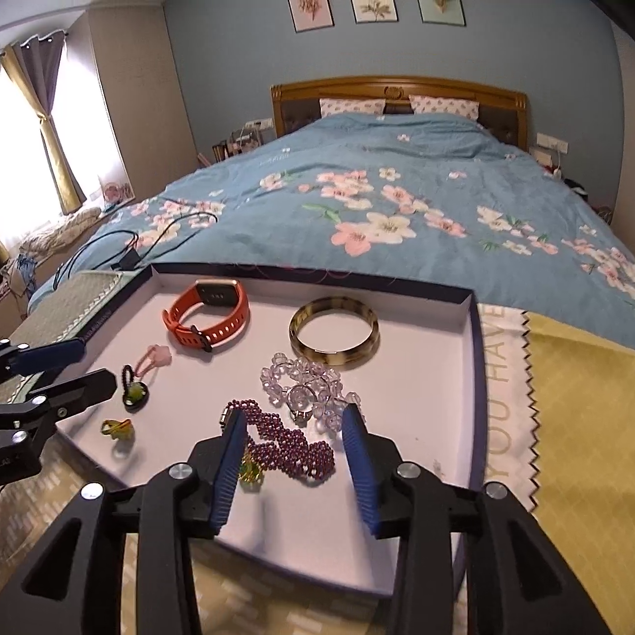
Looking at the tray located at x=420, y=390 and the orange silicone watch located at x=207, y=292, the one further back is the orange silicone watch.
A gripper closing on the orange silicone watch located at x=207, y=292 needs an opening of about 2.6 inches.
